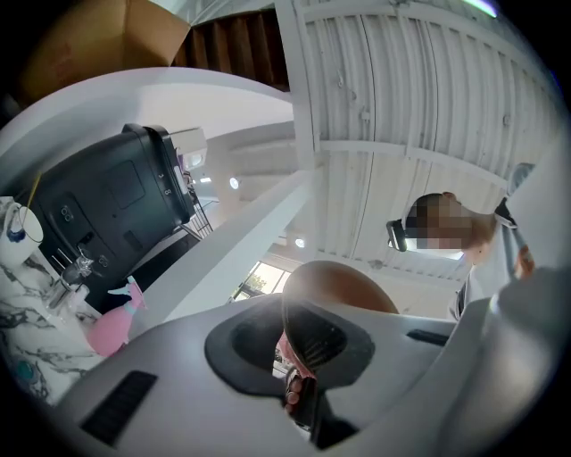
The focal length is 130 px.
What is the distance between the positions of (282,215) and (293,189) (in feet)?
0.878

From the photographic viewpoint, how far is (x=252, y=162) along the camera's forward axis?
4.764 m

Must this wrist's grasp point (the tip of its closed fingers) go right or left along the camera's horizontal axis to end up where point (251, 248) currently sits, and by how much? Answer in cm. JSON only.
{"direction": "left", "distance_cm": 17.9}

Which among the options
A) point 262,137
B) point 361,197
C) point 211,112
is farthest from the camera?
point 262,137

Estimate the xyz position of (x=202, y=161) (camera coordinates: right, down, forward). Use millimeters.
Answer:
(-1031, -872, 1464)

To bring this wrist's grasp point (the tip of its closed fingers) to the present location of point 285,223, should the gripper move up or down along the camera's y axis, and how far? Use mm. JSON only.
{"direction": "up", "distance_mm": 98}

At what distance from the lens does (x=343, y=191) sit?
1.762 m

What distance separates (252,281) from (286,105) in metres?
6.768

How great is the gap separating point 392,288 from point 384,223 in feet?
5.362

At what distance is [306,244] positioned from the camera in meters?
2.319

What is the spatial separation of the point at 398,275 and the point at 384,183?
173.4 centimetres

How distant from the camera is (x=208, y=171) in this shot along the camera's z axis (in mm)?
4932

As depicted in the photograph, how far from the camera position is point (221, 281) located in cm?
54.0

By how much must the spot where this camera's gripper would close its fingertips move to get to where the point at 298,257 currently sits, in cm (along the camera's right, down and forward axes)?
(73.8, 141.3, 684.9)

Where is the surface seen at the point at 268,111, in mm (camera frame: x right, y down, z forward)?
(-184, -1442, 1330)

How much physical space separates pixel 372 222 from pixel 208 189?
6229 mm

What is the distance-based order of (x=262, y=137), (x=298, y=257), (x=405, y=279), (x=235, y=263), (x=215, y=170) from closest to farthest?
(x=235, y=263) < (x=405, y=279) < (x=262, y=137) < (x=215, y=170) < (x=298, y=257)

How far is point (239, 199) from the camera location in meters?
6.054

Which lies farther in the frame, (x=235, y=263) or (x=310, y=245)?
(x=310, y=245)

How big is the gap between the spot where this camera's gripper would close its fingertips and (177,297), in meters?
0.522

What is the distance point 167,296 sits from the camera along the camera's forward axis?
391 millimetres

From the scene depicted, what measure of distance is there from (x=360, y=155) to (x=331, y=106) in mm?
677

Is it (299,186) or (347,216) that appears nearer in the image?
(299,186)

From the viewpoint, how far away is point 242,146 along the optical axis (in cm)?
447.5

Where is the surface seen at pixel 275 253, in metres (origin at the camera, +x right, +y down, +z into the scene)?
(-0.470, 1.243, 7.053)

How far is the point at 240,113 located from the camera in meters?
1.193
